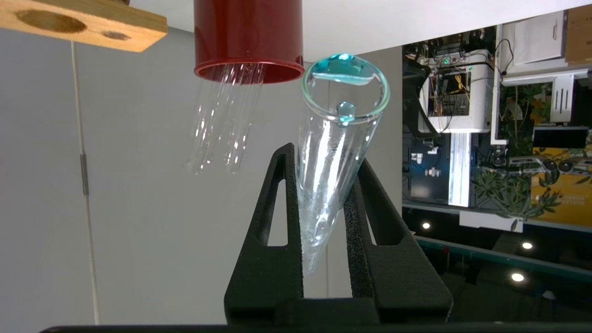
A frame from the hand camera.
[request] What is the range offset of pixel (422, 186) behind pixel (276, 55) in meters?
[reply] 2.78 meters
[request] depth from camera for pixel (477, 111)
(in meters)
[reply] 2.45 meters
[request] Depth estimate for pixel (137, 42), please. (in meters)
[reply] 0.15 meters
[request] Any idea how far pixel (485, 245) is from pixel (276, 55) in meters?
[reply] 3.32 meters
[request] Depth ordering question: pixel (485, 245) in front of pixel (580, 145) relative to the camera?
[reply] no
